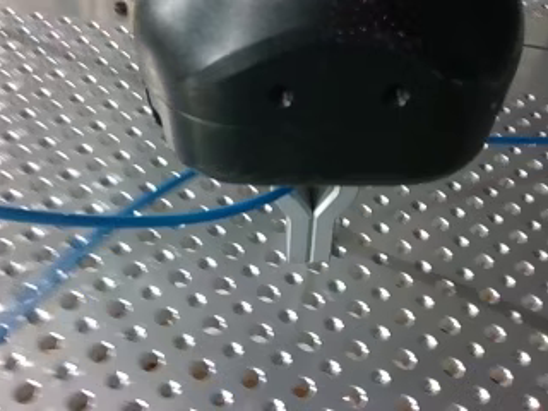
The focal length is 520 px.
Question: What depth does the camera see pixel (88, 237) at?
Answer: 238 mm

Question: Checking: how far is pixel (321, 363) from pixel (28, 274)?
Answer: 129 mm

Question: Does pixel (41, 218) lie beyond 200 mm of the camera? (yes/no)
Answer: Yes

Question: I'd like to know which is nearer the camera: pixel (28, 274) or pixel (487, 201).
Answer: Pixel (28, 274)

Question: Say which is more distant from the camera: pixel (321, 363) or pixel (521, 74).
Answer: Pixel (521, 74)

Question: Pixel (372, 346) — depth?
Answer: 216 mm

